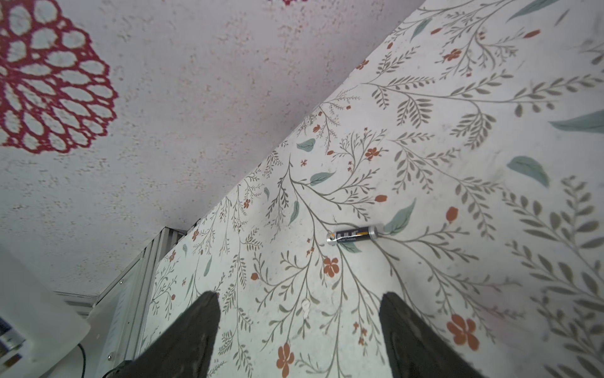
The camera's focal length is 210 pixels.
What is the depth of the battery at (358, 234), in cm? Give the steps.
Actual span ≈ 4.2 cm
Edges: (326, 238), (377, 232)
Span in pixels = √((377 − 326)² + (238 − 232)²) = 51 px
Distance = focal length × actual span / span in pixels = 210 × 4.2 / 51 = 17.3 cm
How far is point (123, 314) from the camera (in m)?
0.379
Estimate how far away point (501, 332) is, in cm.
10.6
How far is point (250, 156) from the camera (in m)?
0.409
